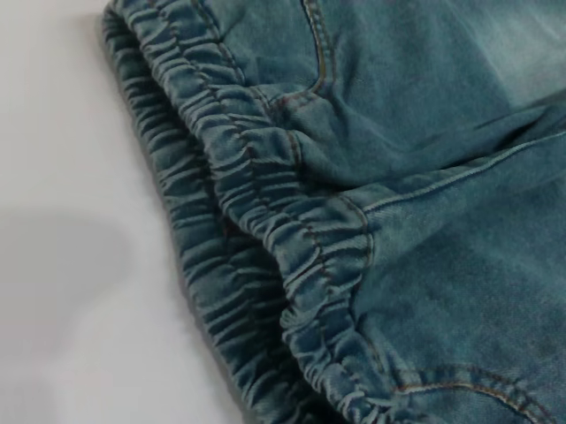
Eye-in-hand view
- Tell me the distance between the camera and the spot at column 126, row 366. Give it in meters.
- 0.186 metres
- Work out how far the waist at pixel column 266, row 222 is from the camera's viewpoint. Give it in meters.
- 0.205 metres
- Is the spot at column 259, row 253 further away from the camera than the spot at column 517, row 299?
- No
